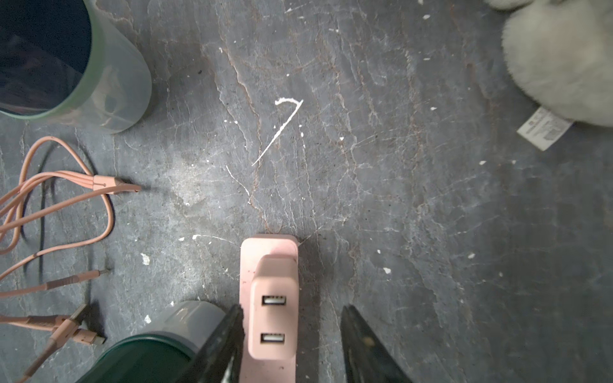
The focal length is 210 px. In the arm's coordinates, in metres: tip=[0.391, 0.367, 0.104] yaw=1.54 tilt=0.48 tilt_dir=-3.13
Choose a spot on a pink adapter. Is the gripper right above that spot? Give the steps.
Pink adapter: at (269, 251)
Going straight down, the gripper lands at: (299, 256)
Offset right in the image: about -0.021 m
Offset up in the image: about 0.011 m
Image right, in the arm's axes = (cos(yaw), sin(yaw)) = (cos(1.54), sin(1.54)) = (0.031, 1.000)
Image up, in the arm's axes = (-sin(yaw), cos(yaw)) = (-1.000, 0.031)
Move = offset right * image right + offset up * image up = -0.021 * (0.031, 1.000) + 0.011 * (-1.000, 0.031) = (-0.012, -0.021) m
Goal = tip + move = (0.391, 0.367) + (-0.012, -0.021) = (0.379, 0.346) m
Length of the move = sqrt((-0.012)^2 + (-0.021)^2) = 0.024 m
Lined up (within 0.02 m)? 0.024 >= 0.02, so no
